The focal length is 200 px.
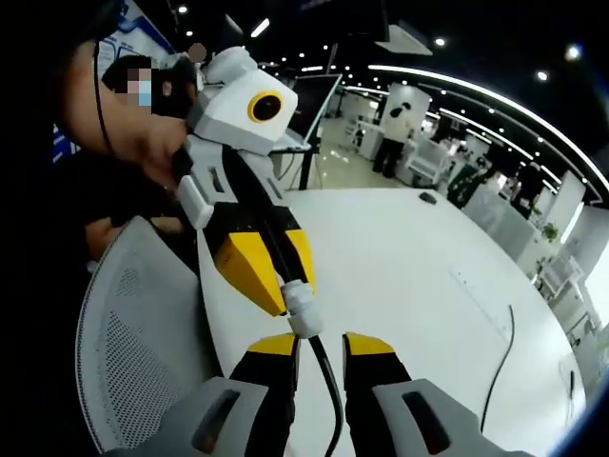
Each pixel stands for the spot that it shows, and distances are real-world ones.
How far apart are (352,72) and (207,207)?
21.051 ft

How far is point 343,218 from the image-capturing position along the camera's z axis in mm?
557

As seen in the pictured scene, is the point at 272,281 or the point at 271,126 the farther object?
the point at 271,126

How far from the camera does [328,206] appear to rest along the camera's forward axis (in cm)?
59.6

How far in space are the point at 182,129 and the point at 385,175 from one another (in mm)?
3666

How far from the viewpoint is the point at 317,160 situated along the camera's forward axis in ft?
10.759

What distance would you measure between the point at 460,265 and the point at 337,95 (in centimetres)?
588.6

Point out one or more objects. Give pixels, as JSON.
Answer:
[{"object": "cable gland", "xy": [303, 306]}]

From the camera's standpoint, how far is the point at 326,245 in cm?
45.5

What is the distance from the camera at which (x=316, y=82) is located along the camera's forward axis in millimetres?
507

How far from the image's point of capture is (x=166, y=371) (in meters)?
0.148

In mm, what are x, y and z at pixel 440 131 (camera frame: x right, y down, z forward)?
(2020, -1663, 2422)

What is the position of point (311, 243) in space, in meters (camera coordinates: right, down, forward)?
(-0.004, 0.016, 0.450)

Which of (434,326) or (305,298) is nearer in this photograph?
(305,298)

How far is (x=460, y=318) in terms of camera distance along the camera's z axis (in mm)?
343

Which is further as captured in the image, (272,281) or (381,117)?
(381,117)

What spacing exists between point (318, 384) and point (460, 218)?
97.4 cm

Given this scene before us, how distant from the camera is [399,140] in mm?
2819
